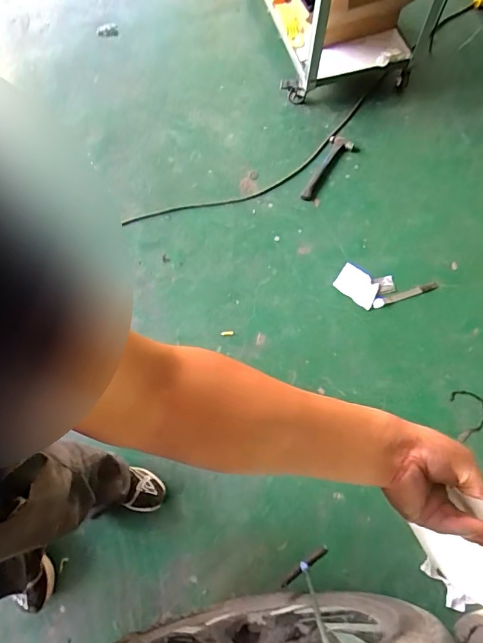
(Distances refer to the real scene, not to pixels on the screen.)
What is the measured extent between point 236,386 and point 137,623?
1138mm

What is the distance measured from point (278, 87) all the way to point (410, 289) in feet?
3.531

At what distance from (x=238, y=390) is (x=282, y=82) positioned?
1.896 m

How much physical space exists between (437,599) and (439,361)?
673 millimetres

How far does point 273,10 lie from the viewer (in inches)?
85.29

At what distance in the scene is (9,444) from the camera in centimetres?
26.9

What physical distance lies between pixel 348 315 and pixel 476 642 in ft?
2.992

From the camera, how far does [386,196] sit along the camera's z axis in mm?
1681

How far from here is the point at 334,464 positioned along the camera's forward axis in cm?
40.5

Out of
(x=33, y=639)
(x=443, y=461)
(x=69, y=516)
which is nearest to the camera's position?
(x=443, y=461)

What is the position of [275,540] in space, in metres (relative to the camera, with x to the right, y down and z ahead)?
(0.097, 0.622, 1.258)

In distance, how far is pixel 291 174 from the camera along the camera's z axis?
171.4 cm

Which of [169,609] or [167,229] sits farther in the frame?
[167,229]

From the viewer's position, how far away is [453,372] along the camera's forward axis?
4.685 ft

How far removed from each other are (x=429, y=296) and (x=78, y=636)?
146.0 centimetres

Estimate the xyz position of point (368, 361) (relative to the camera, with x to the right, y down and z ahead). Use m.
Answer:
(0.414, 0.131, 1.445)

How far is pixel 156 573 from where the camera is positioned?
1243 millimetres

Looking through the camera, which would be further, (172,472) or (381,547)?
(172,472)

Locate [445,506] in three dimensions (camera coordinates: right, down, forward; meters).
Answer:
(0.204, 0.185, 0.444)

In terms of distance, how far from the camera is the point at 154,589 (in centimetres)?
122.9

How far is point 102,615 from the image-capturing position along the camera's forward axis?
119.9 centimetres

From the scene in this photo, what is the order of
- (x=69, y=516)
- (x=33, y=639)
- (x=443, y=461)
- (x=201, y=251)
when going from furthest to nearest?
1. (x=201, y=251)
2. (x=33, y=639)
3. (x=69, y=516)
4. (x=443, y=461)

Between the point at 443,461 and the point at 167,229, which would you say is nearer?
the point at 443,461
